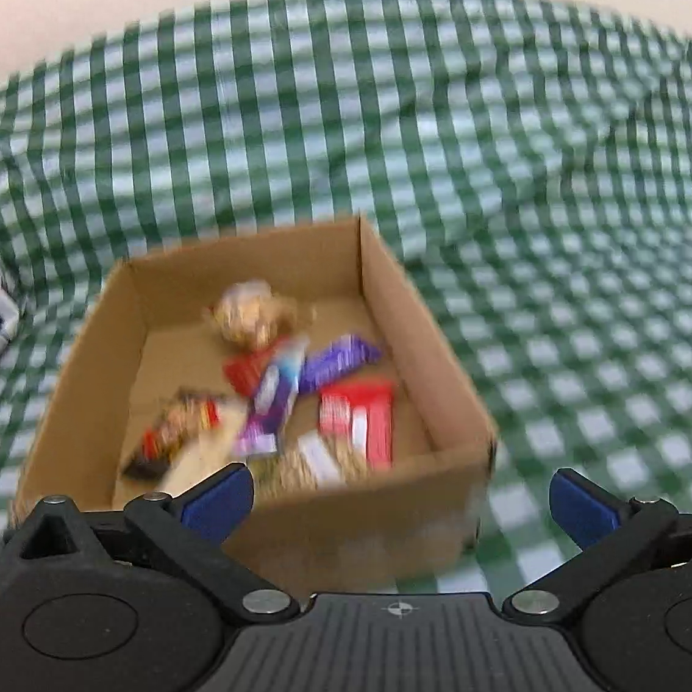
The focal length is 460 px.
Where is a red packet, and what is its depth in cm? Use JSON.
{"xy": [356, 411], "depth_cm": 37.4}
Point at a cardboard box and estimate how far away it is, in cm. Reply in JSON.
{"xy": [147, 342], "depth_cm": 47.9}
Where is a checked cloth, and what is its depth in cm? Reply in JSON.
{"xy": [553, 164], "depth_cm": 63.8}
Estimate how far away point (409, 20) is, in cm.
59.7
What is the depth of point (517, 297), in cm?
59.0
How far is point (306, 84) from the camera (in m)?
0.600
